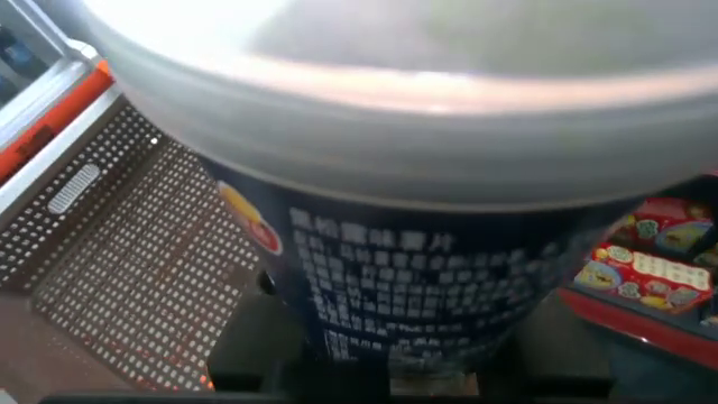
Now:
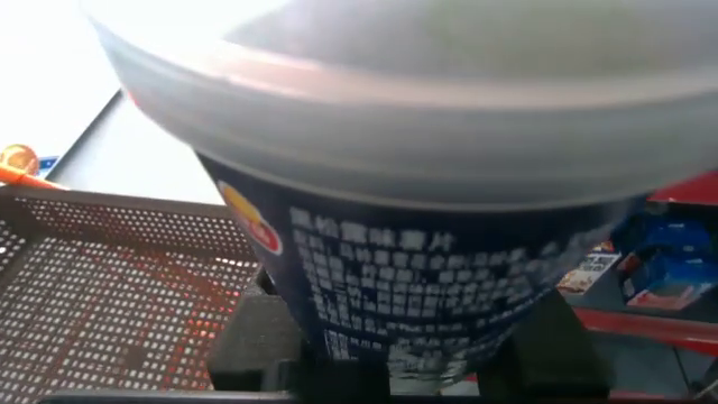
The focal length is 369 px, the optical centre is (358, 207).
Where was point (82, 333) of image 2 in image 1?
[197, 240]
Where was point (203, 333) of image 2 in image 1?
hidden
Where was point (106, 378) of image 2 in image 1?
[211, 291]
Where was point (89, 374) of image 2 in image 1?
[198, 281]
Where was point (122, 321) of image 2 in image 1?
[234, 238]
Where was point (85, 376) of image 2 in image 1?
[195, 283]
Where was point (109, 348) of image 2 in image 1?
[218, 261]
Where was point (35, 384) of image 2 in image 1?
[154, 276]
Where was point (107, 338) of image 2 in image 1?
[218, 251]
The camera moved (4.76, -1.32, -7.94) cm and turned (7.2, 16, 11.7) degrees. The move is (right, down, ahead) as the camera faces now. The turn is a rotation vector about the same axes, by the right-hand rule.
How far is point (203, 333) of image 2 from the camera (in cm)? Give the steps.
Match in image 1: hidden, so can't triangulate
Depth by eye ≈ 43.7 cm
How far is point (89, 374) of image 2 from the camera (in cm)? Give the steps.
Match in image 1: (198, 281)
Lens distortion: small
With the camera's turn undone = (198, 281) rotated by (-7.2, -16, -11.7) degrees = (74, 400)
Parallax in y = 400 − 374 = 26 px
Pixels from centre = 400 − 207 = 193 px
Depth = (focal length × move down − pixels from centre × move ahead) / parallax = (369 × (-1.32) − 193 × (-7.94)) / 26 = (-487.08 − (-1532.42)) / 26 = 1045.34 / 26 = 40.2 cm
